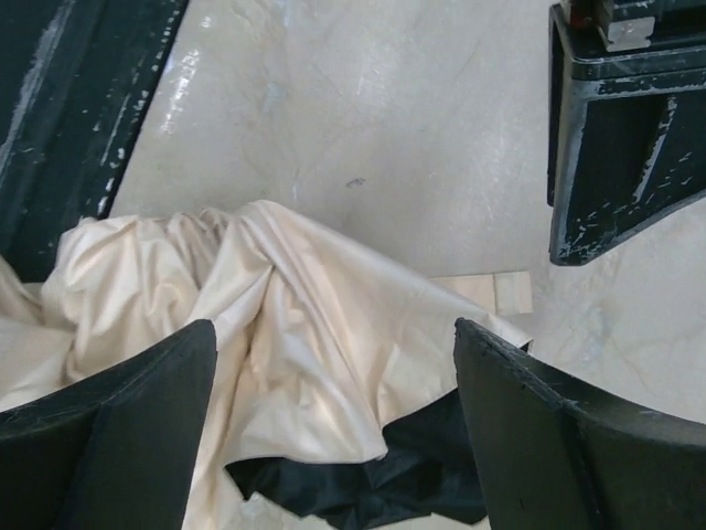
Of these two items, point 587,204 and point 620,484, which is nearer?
point 620,484

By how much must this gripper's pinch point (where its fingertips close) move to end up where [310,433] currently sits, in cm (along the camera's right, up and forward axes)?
(-1.2, -4.2, 5.1)

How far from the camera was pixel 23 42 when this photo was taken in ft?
0.924

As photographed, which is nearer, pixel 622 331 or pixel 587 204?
pixel 587 204

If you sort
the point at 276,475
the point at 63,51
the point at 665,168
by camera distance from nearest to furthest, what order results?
1. the point at 665,168
2. the point at 276,475
3. the point at 63,51

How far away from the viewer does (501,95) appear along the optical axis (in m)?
0.340

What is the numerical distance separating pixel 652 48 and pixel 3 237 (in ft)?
1.088

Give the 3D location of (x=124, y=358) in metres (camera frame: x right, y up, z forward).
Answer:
(-0.107, -0.044, 0.220)

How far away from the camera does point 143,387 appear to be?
0.300 feet

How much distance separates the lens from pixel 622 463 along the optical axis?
0.202 feet

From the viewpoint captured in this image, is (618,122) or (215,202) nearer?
(618,122)

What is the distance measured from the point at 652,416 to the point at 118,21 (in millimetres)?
340

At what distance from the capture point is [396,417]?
23.6cm

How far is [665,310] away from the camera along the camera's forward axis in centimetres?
36.2

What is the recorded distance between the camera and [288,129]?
12.41 inches

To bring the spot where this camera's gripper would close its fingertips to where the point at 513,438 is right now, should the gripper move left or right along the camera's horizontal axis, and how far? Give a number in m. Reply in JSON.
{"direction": "right", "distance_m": 0.039}

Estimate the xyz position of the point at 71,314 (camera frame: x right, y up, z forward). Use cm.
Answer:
(-13.4, -2.3, 22.3)

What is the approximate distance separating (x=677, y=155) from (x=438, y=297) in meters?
0.118

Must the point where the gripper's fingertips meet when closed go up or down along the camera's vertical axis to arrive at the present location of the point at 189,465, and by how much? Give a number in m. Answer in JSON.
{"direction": "down", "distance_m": 0.022}

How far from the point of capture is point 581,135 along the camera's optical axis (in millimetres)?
140

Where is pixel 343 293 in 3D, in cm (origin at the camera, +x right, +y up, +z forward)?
(-0.5, -1.4, 24.1)

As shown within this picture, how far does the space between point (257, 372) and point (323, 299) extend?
0.155 ft

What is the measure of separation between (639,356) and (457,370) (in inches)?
11.06

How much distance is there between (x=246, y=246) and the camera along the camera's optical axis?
22.5cm

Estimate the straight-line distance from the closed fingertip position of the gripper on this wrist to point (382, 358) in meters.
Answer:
0.098

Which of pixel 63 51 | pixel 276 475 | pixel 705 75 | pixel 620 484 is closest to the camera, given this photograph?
pixel 620 484
